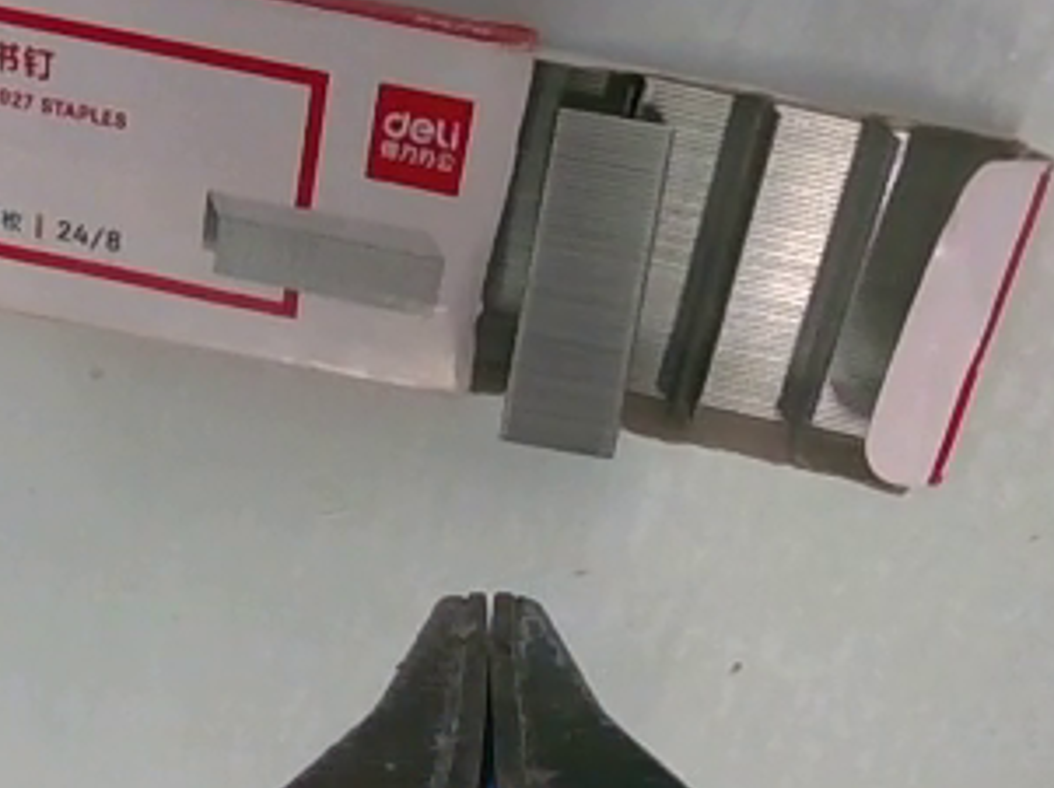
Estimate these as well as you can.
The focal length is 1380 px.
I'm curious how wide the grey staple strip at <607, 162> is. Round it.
0.01 m.
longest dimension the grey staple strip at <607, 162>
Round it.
0.03 m.
